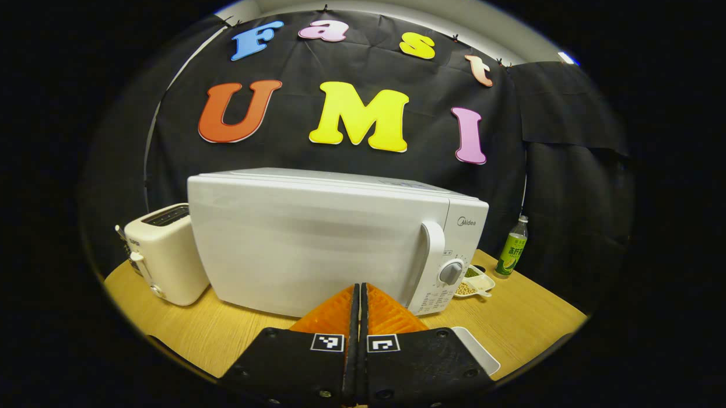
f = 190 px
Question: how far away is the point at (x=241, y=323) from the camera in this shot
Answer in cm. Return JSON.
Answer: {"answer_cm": 18.0}

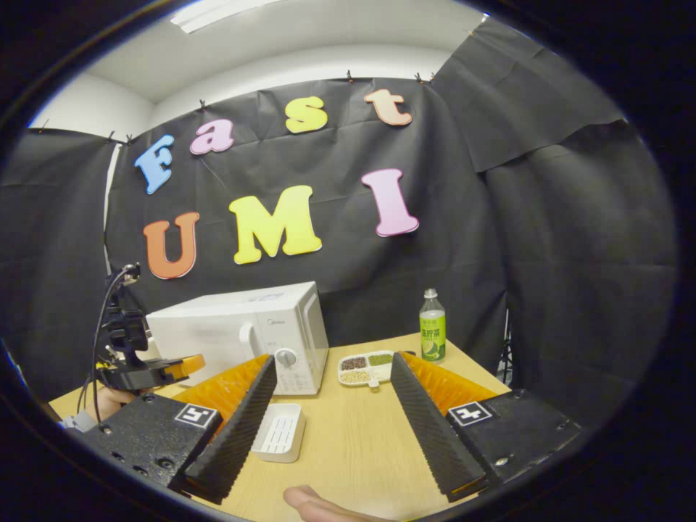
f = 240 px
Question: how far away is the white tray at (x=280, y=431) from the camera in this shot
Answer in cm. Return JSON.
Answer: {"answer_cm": 29.7}

